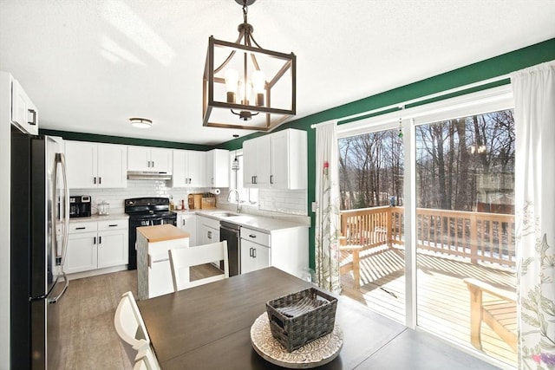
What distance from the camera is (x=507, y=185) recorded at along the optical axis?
1898 mm

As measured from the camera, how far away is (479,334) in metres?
2.11

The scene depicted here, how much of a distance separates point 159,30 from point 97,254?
3922 mm

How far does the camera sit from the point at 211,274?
169 inches

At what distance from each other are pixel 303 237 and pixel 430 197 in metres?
1.59

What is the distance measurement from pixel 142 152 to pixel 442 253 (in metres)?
4.85

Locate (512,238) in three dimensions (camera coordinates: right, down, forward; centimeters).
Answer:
(171, 39, 190)

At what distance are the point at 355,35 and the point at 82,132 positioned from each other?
478 cm

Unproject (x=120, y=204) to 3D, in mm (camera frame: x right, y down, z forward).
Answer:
(-2956, 377, 4926)

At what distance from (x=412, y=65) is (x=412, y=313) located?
2149 mm

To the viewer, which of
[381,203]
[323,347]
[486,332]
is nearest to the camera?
[323,347]

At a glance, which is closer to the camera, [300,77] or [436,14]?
[436,14]

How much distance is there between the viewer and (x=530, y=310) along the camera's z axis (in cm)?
161

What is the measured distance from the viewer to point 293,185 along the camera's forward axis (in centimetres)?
333

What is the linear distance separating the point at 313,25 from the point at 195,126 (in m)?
2.95

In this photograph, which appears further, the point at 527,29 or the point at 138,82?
the point at 138,82

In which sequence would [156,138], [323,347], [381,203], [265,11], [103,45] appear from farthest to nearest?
1. [156,138]
2. [381,203]
3. [103,45]
4. [265,11]
5. [323,347]

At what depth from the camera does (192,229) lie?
5117 mm

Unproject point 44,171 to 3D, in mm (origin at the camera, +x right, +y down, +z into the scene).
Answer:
(-1541, -92, 1727)

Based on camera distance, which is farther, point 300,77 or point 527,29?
point 300,77

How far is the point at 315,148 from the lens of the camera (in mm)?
3322

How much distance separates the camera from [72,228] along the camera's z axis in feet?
12.9

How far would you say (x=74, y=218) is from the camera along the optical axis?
163 inches
